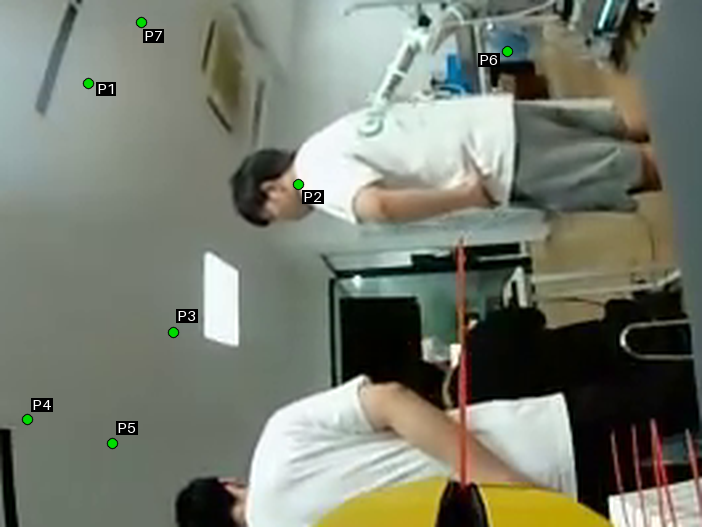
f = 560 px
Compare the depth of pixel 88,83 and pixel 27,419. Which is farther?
pixel 88,83
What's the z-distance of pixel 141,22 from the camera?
2.83 m
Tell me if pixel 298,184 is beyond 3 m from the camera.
no
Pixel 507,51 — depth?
4.31 m
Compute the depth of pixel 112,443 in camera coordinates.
2.44 m
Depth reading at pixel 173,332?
3.21 m
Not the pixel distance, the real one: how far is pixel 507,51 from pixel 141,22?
2.96 m
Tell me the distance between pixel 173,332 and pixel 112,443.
0.90 m
